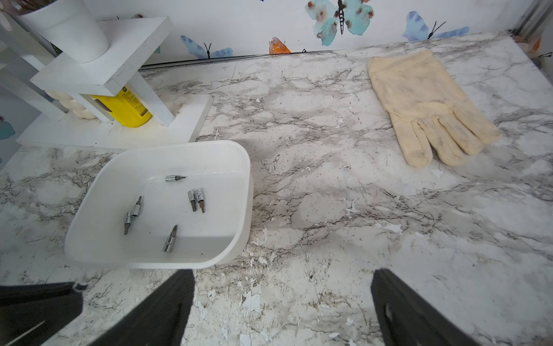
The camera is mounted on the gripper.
Suppose someone pokes the yellow container at <129, 108> so it slides left in the picture; does it go away from the centre or toward the centre of the frame?
Answer: away from the centre
To hide the part of the white pot at <68, 26>, which half of the photo should you cover, the right or left?
Answer: left
